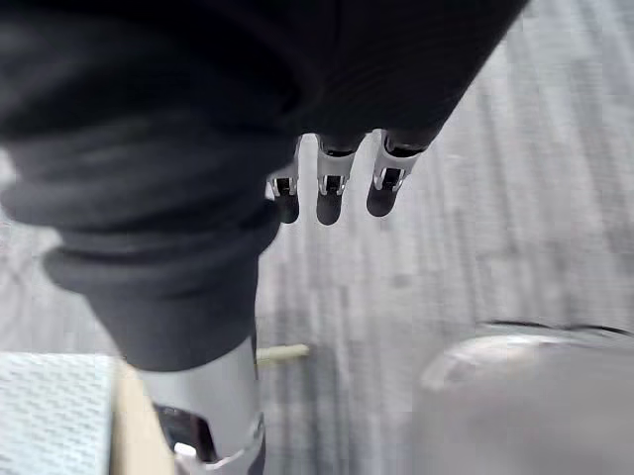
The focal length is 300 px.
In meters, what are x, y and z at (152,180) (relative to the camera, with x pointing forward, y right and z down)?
(0.045, -0.024, -0.010)

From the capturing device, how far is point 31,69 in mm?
34

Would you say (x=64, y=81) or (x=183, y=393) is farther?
(x=183, y=393)

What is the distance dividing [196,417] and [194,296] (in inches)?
1.28

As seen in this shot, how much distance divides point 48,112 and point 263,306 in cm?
77.0

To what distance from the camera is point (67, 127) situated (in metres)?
0.04

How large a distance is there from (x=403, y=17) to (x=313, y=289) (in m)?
0.68

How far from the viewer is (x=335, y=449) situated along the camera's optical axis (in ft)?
2.05

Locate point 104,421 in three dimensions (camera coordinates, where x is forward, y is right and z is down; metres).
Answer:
(0.309, -0.213, 0.179)

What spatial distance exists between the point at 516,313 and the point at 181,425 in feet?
1.85

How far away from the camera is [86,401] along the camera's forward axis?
30.2cm

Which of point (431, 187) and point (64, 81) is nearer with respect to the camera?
point (64, 81)

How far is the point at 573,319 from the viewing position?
17.74 inches

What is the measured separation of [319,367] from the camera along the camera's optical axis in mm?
672

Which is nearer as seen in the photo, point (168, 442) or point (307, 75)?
point (307, 75)

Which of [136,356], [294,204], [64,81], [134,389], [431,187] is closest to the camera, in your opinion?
[64,81]

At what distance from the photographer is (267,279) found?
2.588 ft

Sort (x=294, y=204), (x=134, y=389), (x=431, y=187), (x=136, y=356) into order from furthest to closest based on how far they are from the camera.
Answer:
(x=431, y=187) → (x=134, y=389) → (x=294, y=204) → (x=136, y=356)

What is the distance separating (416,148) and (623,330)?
1.744 ft

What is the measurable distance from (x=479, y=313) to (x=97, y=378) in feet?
1.84

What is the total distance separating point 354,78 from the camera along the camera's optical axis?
0.174 ft

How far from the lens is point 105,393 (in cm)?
31.7

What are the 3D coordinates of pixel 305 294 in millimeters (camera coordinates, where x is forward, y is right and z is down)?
(721, -9, 109)
